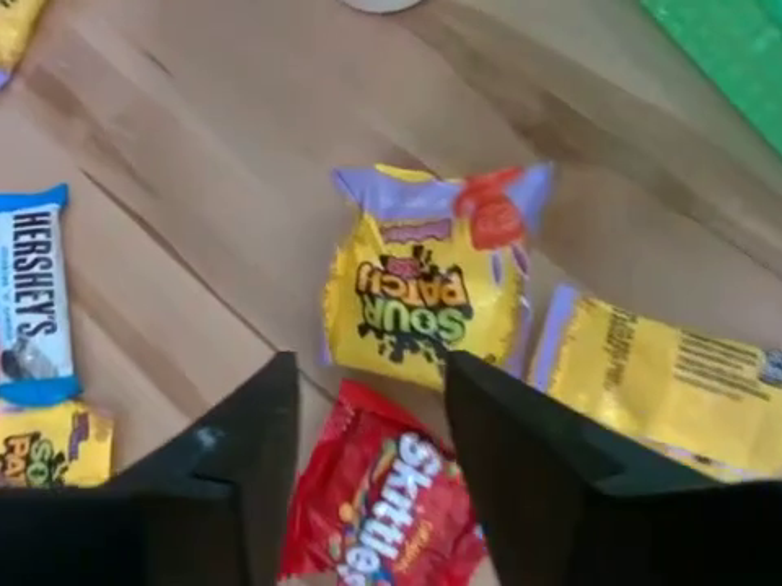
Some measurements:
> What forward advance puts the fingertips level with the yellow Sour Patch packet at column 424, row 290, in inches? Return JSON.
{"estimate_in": 2.4}
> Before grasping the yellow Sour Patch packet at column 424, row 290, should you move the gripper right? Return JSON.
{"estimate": true}
